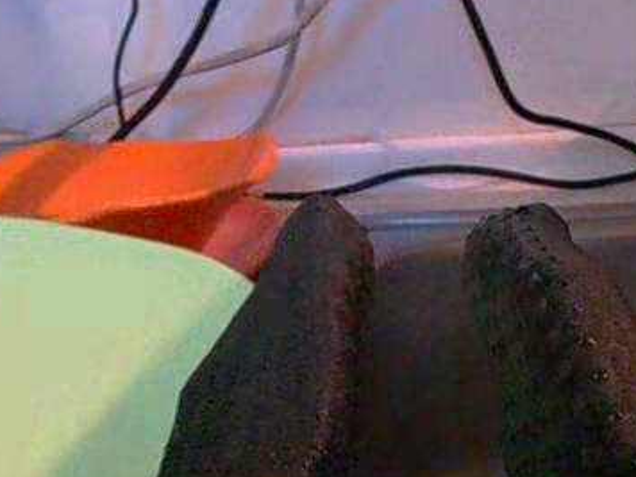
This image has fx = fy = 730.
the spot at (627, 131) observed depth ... 0.466 metres
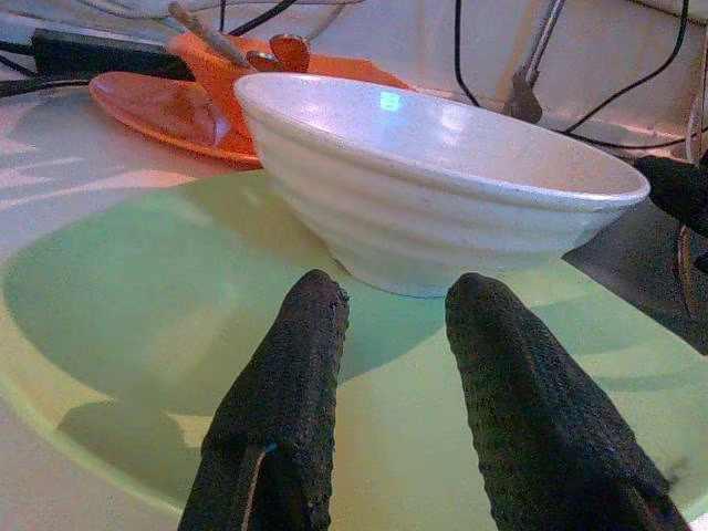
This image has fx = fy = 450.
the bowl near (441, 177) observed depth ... 0.116 metres
